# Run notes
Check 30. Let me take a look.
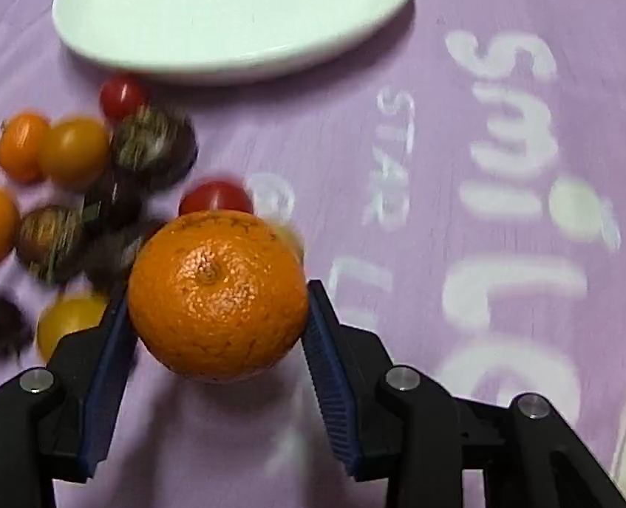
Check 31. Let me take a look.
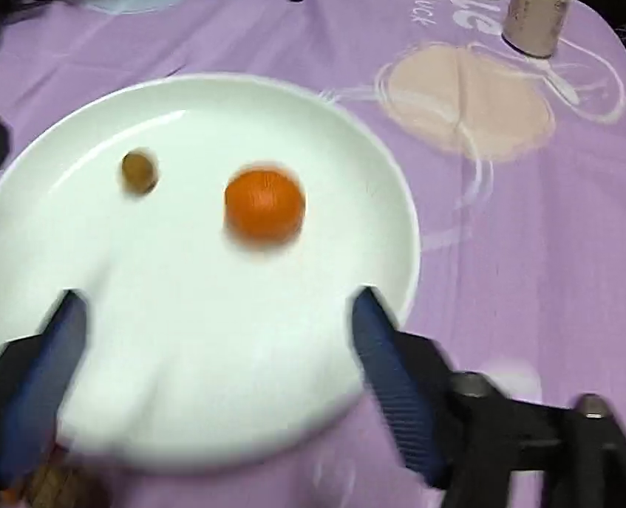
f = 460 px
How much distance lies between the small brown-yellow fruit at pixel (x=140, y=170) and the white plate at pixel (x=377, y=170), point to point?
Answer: 14.7 centimeters
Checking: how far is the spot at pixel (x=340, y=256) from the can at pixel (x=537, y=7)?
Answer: 33.9 centimeters
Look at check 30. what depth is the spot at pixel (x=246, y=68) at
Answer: 20.1 centimeters
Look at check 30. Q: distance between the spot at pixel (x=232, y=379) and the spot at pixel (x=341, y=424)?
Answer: 3.3 centimeters
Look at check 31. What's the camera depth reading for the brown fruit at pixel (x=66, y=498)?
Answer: 16.0 centimeters
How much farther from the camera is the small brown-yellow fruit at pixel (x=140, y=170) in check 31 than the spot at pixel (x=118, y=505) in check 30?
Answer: 13.0 centimeters
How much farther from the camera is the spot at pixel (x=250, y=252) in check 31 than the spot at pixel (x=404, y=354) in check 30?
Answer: 9.2 centimeters
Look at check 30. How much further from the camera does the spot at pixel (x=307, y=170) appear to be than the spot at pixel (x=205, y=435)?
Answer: 5.7 centimeters
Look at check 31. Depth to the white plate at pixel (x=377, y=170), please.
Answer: 26.9 centimeters
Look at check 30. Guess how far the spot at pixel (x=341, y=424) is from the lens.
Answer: 8.0 centimeters
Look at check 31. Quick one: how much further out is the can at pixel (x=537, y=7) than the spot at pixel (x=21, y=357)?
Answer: 29.0 centimeters
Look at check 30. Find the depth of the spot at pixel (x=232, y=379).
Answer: 10.3 centimeters
